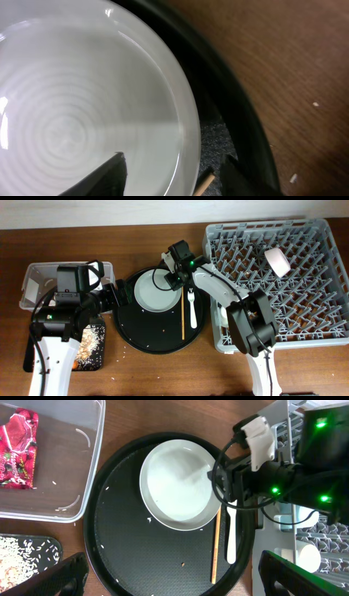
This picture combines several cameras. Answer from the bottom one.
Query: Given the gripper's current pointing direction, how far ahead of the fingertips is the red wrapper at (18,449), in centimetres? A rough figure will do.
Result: About 20 centimetres along the axis.
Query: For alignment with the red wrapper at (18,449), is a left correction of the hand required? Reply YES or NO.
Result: YES.
